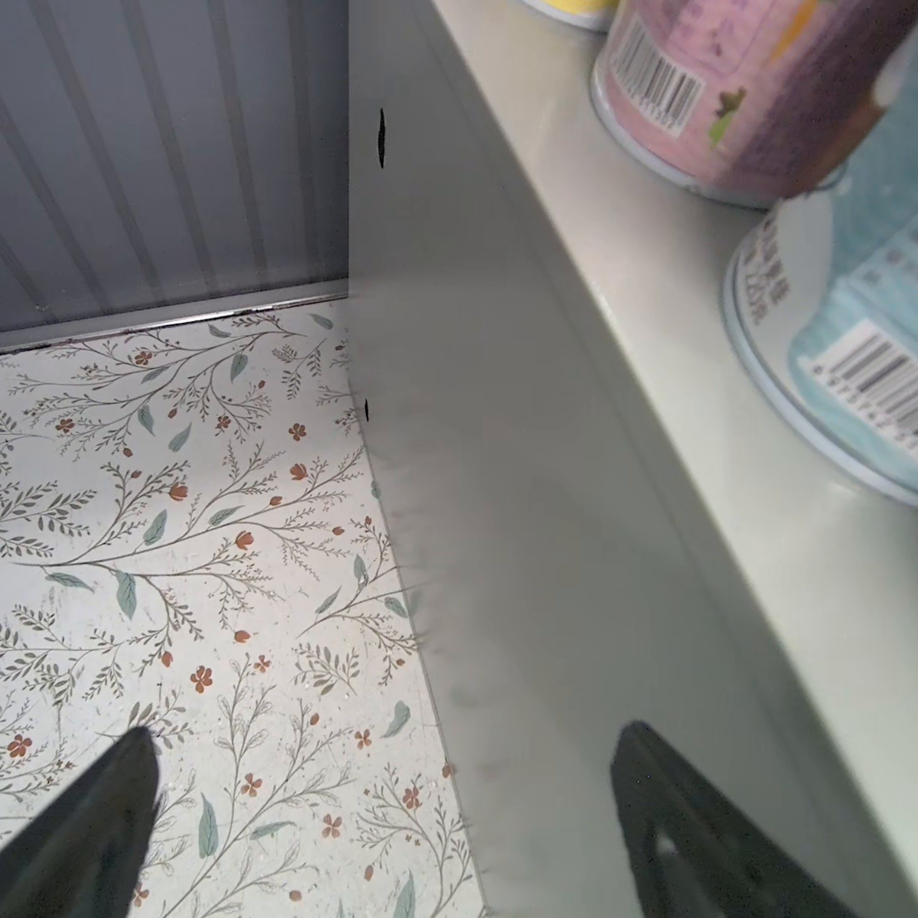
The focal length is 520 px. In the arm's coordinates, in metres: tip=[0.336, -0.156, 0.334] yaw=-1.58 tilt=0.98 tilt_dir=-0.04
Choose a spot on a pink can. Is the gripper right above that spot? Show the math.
Pink can: pixel (729, 84)
Going straight down, the gripper lands at: (359, 769)
Error right in the picture: about 0.072 m
Error up in the picture: about 0.116 m
Picture right, in the arm's axes = (cos(yaw), sin(yaw)) = (cos(-1.58), sin(-1.58)) = (-0.009, -1.000)
Picture up, in the arm's axes = (-sin(yaw), cos(yaw)) = (1.000, -0.009)
Move = error right * picture right + error up * picture up = 0.072 * (-0.009, -1.000) + 0.116 * (1.000, -0.009) = (0.115, -0.073) m
Target = tip + move = (0.336, -0.156) + (0.115, -0.073) = (0.451, -0.229) m
Distance to move = sqrt(0.115^2 + (-0.073)^2) = 0.136 m
Lined up (within 0.02 m)? 0.136 >= 0.02, so no
